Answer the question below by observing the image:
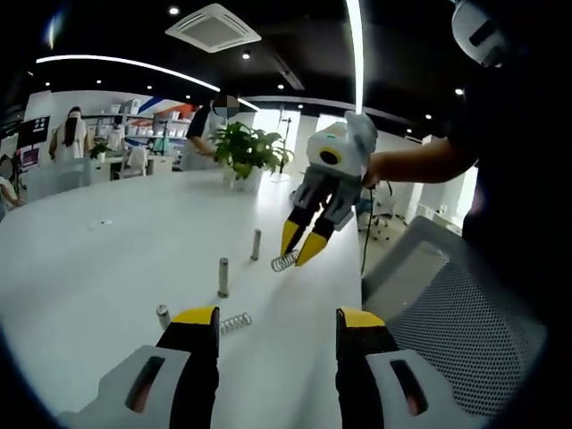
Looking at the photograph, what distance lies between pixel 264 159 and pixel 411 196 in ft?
15.332

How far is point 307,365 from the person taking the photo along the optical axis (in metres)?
0.154

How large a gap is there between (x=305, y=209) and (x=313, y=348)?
172 mm

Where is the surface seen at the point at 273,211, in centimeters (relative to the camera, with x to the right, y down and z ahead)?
(-2.8, -3.6, 64.7)

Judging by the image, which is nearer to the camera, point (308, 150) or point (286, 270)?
point (308, 150)

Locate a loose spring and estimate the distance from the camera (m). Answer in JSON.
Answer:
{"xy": [236, 321], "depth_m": 0.200}

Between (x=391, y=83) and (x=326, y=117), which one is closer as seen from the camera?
(x=391, y=83)

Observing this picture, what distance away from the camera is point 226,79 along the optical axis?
3.585 m

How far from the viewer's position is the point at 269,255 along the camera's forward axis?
0.369m

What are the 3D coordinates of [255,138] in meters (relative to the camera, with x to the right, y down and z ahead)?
(-0.115, -0.365, 0.772)

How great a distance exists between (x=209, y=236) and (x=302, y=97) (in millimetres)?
4811

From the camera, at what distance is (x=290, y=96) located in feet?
13.171

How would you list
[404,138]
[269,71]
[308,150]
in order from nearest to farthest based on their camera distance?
[308,150] → [269,71] → [404,138]

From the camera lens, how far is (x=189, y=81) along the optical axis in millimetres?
3542

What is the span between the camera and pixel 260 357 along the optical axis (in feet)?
0.520

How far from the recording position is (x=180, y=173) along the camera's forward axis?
1124 millimetres

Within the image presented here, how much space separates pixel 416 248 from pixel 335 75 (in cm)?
412.2

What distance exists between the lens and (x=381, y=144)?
406.3 cm
